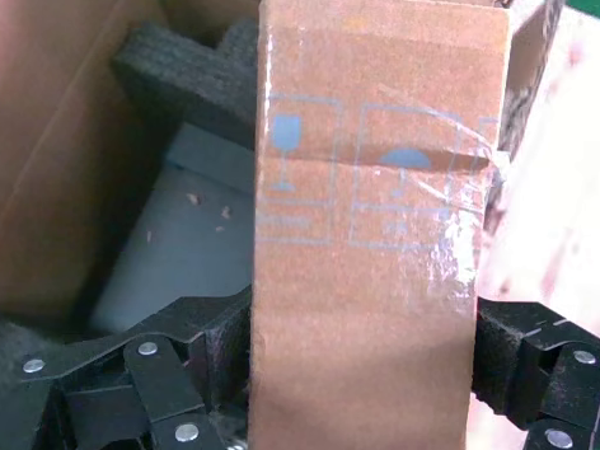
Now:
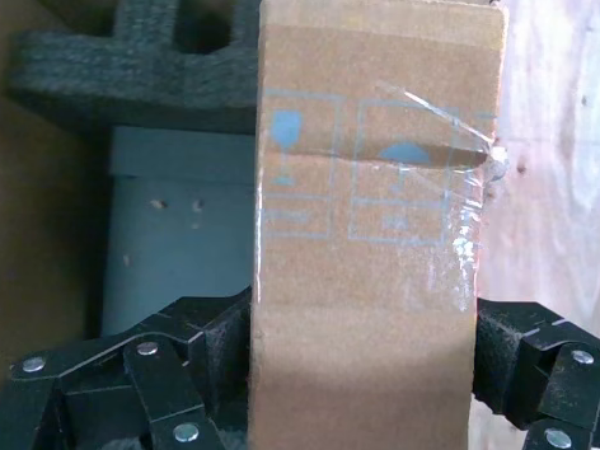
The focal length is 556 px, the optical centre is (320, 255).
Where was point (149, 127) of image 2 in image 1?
[211, 133]
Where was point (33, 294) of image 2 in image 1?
[60, 235]
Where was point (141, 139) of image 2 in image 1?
[201, 140]
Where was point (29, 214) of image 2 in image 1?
[86, 166]
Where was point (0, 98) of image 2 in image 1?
[104, 66]
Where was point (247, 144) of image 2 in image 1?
hidden
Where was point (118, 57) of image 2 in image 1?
[215, 67]
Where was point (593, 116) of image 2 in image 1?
[578, 250]
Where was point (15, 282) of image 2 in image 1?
[52, 219]
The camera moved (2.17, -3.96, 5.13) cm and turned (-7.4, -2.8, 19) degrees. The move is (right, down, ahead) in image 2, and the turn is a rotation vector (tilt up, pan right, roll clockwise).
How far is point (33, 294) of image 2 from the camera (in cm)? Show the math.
Same point in image 1: (60, 235)
Lens distortion: small
With the camera's turn undone = (60, 235) rotated by (7.4, 2.8, -19) degrees = (87, 245)
Shift in x = 87 - 33 = 54 px
Pixels from centre = 87 - 320 = -233 px
Depth = (focal length * move right - pixels from centre * move ahead) / shift = (556 * 2.17 - (-233) * 5.13) / 54 = (1206.52 - (-1195.29)) / 54 = 2401.81 / 54 = 44.5 cm
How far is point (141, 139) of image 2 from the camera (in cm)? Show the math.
Same point in image 1: (201, 140)
Lens distortion: small
With the camera's turn undone = (201, 140) rotated by (7.4, 2.8, -19) degrees = (182, 108)
Shift in x = 182 - 141 = 41 px
Pixels from centre = 182 - 320 = -138 px
Depth = (focal length * move right - pixels from centre * move ahead) / shift = (556 * 2.17 - (-138) * 5.13) / 41 = (1206.52 - (-707.94)) / 41 = 1914.46 / 41 = 46.7 cm
